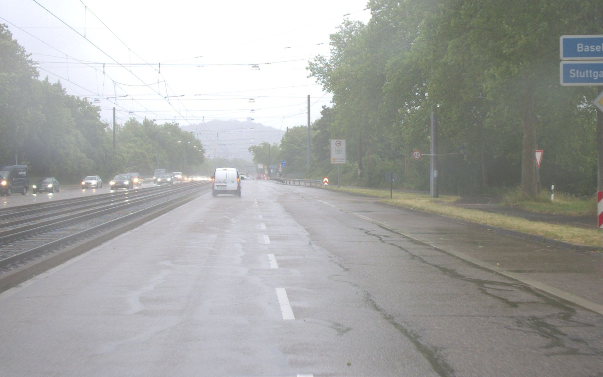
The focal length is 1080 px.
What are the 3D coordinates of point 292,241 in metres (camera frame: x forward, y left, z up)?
(24.20, 0.16, -1.26)

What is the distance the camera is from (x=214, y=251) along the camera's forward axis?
67.3 ft

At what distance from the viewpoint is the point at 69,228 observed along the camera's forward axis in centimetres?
3121

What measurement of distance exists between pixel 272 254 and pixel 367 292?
6.44 meters

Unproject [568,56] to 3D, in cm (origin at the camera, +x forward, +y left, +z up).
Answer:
(2452, -613, 291)

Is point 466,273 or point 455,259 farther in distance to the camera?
point 455,259

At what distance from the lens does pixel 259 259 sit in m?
19.1

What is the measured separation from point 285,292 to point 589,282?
4705mm

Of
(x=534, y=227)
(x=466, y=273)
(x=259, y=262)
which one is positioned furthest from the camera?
(x=534, y=227)

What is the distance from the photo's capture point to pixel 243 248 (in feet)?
70.5

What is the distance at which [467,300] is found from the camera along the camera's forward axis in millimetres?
12946

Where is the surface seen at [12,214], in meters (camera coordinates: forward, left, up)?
(40.68, 10.85, -1.12)

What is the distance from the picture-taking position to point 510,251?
21098 millimetres

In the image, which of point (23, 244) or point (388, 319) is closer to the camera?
point (388, 319)

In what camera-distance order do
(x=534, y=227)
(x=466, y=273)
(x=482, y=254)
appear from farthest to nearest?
(x=534, y=227)
(x=482, y=254)
(x=466, y=273)

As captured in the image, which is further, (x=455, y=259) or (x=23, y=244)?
(x=23, y=244)

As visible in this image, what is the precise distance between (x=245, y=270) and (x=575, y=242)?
339 inches

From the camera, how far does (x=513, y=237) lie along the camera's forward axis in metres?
25.3

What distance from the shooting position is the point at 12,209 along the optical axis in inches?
1649

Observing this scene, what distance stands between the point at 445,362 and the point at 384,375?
730mm

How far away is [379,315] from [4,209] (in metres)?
31.6

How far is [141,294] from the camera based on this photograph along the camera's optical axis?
13.3 meters

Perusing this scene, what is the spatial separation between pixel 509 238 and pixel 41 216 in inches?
836
